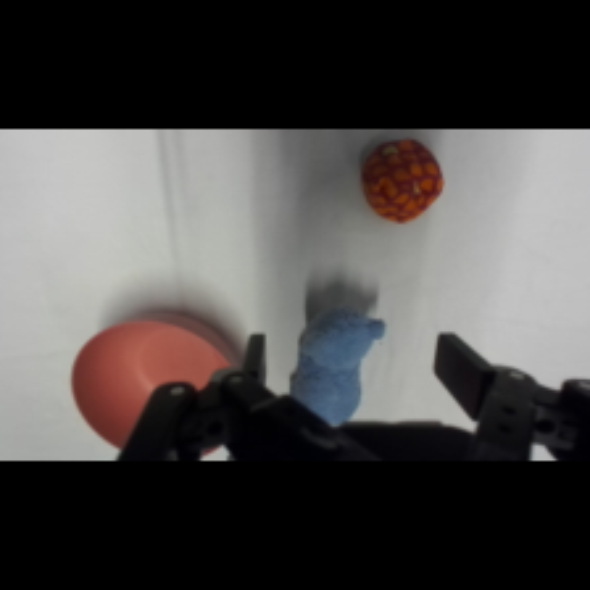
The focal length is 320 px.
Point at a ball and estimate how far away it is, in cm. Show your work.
Position in the image: (401, 180)
Edges: (372, 151), (428, 207)
Size in pixels = √((428 − 372)² + (207 − 151)²) = 79 px
Real size ≈ 6.6 cm
Depth = focal length × real size / size in pixels = 320 × 6.6 / 79 = 26.7 cm
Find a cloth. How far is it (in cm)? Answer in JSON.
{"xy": [335, 362], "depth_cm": 29.3}
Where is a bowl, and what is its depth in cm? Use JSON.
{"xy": [138, 383], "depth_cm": 37.8}
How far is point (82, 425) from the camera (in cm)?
41.1
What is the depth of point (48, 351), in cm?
37.1
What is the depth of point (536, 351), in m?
0.36
